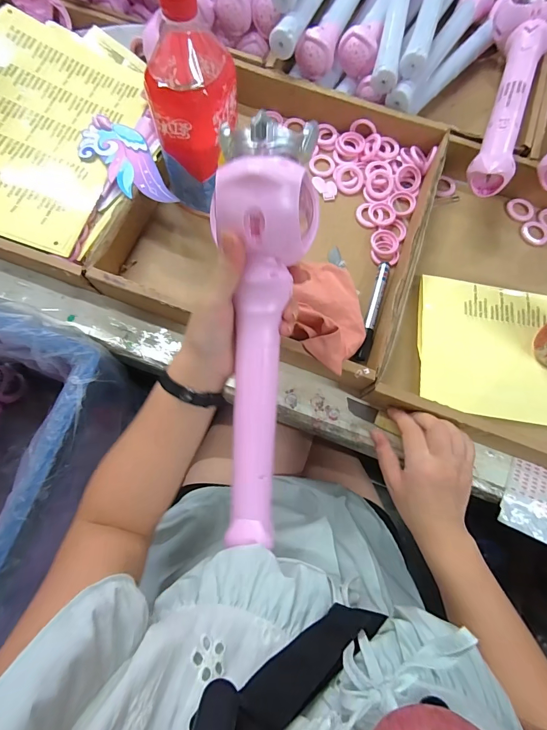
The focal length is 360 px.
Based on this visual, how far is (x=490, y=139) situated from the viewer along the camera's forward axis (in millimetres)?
452

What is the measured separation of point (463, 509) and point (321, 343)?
220 millimetres

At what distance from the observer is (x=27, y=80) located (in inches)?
18.11

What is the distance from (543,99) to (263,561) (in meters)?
0.690

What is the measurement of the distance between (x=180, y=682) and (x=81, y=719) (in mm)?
51

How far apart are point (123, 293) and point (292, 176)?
0.245m

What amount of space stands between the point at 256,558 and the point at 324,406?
189mm

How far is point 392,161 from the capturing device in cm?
51.1

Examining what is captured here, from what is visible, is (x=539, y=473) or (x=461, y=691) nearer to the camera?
(x=461, y=691)

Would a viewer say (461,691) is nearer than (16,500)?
Yes

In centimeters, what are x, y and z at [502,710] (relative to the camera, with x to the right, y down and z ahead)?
(15.2, 22.9, 23.9)

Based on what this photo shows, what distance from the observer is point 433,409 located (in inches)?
14.78

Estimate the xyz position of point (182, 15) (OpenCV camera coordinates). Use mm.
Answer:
(-77, -296, 302)

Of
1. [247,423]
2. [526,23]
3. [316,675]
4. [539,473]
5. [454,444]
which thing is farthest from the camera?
[526,23]

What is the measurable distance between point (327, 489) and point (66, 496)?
0.314 meters

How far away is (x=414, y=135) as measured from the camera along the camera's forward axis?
498 mm

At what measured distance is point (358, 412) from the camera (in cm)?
42.8

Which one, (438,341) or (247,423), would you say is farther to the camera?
(438,341)

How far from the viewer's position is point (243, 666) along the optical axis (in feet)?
0.719

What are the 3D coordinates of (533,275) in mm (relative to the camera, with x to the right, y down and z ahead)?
(352, -121, 486)

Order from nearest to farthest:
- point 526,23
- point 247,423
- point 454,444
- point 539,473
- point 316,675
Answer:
point 316,675 → point 247,423 → point 454,444 → point 539,473 → point 526,23

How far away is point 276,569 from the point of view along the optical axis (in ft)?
0.930

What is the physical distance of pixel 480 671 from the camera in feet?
0.843
